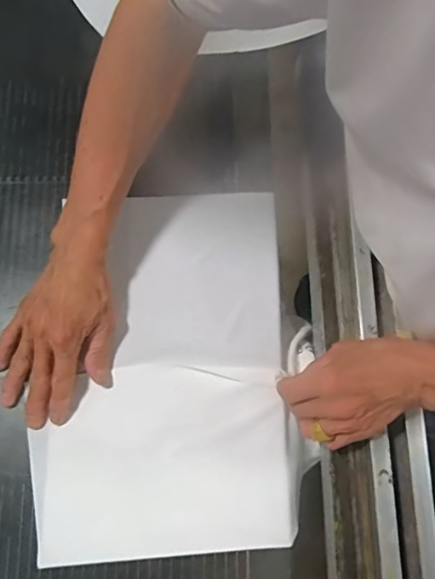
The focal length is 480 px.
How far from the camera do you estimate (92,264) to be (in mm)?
436

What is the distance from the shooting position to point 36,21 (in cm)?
60.5

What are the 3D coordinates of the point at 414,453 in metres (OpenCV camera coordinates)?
(0.178, 0.149, 0.441)

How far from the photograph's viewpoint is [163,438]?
1.495 ft

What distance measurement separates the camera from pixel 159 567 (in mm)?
424

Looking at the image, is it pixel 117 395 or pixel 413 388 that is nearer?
pixel 413 388

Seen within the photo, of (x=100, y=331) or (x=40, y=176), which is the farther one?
(x=40, y=176)

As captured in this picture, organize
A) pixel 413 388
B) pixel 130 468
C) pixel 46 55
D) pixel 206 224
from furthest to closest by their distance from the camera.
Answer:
1. pixel 46 55
2. pixel 206 224
3. pixel 130 468
4. pixel 413 388

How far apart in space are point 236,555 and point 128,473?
4.81 inches

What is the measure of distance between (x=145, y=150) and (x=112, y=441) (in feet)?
0.900

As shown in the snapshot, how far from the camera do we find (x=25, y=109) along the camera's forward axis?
1.802 ft

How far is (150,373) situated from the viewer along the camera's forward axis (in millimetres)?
470

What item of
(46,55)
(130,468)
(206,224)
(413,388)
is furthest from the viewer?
(46,55)

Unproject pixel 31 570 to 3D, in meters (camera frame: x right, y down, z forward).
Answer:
(-0.167, 0.253, 0.417)

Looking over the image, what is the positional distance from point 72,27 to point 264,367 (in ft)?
1.608

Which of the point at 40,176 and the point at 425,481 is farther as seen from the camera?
the point at 40,176

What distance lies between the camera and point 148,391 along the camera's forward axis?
46.6 cm

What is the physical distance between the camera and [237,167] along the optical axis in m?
0.538

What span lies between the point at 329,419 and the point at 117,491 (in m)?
0.206

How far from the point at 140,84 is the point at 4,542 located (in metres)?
0.421

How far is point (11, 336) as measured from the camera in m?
0.457

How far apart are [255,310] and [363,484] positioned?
0.192 m

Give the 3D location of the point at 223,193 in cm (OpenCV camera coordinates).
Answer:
(0.6, -10.5, 52.9)
